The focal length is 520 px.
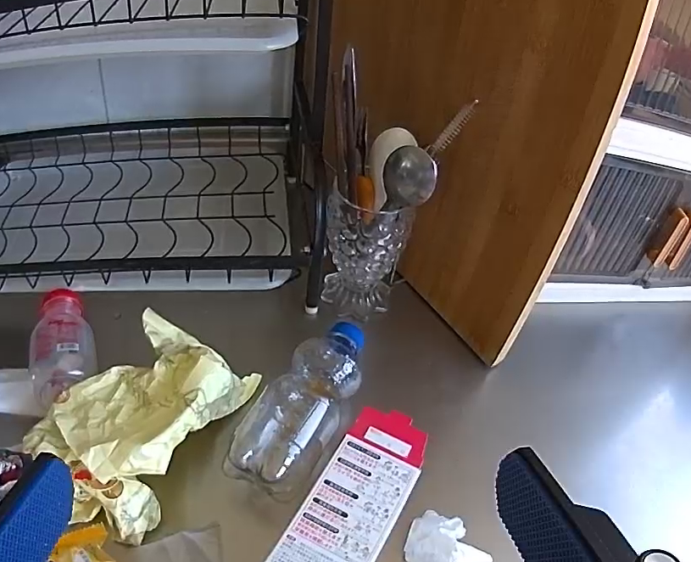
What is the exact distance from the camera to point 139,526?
305 millimetres

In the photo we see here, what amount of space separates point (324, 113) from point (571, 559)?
38.2cm

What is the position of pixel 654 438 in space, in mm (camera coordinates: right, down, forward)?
(313, 148, 436)

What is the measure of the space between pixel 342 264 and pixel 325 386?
0.118m

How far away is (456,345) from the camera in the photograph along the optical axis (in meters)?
0.488

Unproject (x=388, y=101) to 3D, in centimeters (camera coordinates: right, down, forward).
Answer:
(4.2, -16.3, 45.6)

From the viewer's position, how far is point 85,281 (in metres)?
0.437

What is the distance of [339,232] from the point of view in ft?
1.438

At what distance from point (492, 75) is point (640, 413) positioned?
35.2 cm

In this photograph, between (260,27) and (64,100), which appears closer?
(260,27)

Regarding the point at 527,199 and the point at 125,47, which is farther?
the point at 527,199

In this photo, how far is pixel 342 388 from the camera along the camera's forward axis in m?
0.396

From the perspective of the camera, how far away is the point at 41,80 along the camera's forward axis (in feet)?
1.697

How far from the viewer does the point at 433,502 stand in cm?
37.0

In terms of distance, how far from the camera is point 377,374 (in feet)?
1.482

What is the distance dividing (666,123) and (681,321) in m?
0.285

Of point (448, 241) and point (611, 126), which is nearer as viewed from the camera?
point (611, 126)
